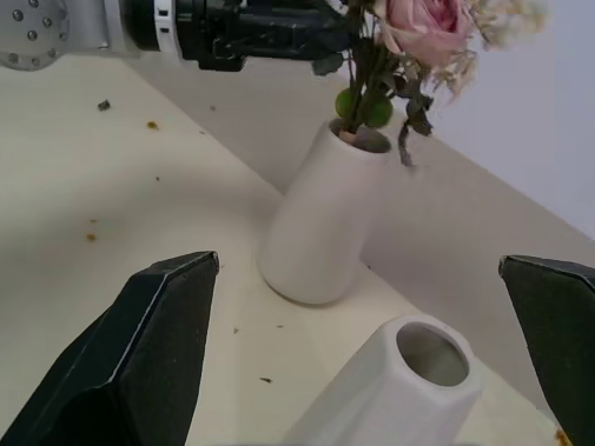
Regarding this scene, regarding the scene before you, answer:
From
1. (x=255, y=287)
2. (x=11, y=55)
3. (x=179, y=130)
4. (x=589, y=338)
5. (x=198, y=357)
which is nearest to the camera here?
(x=589, y=338)

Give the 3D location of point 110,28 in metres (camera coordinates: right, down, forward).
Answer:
(-0.113, -0.118, 0.287)

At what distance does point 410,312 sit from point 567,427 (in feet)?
1.11

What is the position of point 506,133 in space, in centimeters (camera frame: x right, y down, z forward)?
(32.0, -13.8, 69.5)

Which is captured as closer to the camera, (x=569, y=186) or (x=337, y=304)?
(x=337, y=304)

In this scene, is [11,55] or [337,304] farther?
[337,304]

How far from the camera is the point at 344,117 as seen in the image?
13.16 inches

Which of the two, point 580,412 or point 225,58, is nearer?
point 580,412

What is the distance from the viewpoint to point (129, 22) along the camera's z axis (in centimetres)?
28.8

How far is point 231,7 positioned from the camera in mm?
277

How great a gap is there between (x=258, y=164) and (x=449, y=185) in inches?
11.27

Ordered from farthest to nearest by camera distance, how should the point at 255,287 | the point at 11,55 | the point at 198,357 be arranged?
the point at 255,287, the point at 11,55, the point at 198,357

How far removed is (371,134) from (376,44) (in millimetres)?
71

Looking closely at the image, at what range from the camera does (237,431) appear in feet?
0.91

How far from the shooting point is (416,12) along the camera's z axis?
0.26 metres

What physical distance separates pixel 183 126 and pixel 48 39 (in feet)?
0.91

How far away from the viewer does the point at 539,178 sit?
0.68m

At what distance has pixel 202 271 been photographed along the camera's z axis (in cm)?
9.2

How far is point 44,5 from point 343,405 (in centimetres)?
25.5

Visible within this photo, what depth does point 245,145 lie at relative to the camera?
55.2cm

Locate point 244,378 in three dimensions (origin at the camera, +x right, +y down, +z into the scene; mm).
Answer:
(-34, 102, 309)

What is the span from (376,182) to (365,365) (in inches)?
6.64

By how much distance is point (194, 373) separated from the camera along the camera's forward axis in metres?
0.09
